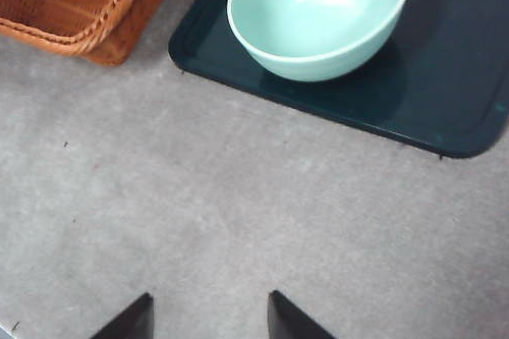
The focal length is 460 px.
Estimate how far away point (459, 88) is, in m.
0.31
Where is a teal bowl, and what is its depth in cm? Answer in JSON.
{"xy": [313, 15], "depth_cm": 36.2}
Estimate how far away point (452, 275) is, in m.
0.27
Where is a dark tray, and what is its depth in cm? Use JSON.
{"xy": [439, 91], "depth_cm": 31.1}
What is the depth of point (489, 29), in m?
0.32
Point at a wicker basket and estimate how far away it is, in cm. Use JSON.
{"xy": [59, 7], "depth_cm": 47.0}
